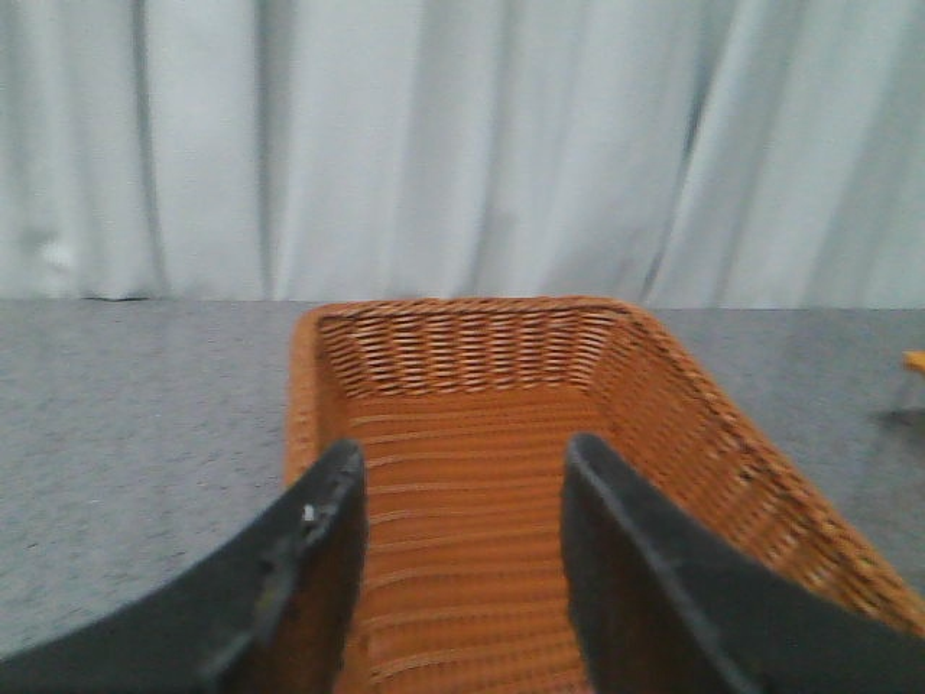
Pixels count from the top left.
Operator: What is the Euclidean distance from the gripper fingertips to the brown wicker basket at (464, 396)? No need to be exact.
Robot: around 363mm
